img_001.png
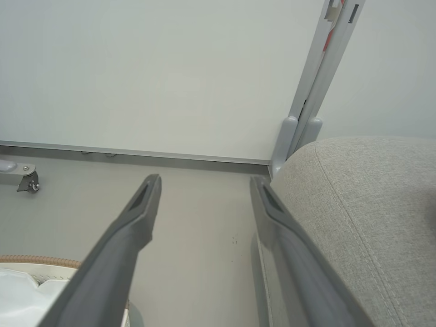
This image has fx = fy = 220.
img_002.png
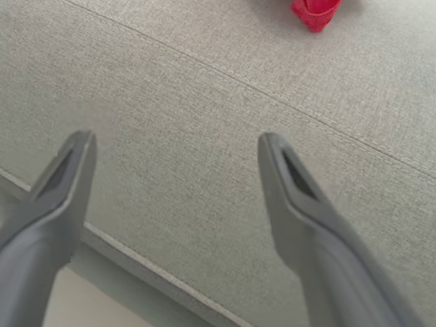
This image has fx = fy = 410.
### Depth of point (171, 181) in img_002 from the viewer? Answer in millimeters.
Maybe 339 mm.

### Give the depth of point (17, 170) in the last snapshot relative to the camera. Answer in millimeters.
That's 418 mm.

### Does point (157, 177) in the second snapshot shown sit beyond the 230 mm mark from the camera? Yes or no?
Yes

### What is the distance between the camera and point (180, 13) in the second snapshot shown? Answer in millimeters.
Approximately 332 mm.

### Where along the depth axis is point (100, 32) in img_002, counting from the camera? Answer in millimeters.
The camera is 323 mm from point (100, 32) in img_002.

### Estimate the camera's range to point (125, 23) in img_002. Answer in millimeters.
It's about 323 mm away.

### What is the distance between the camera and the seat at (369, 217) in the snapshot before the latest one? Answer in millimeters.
252 mm.

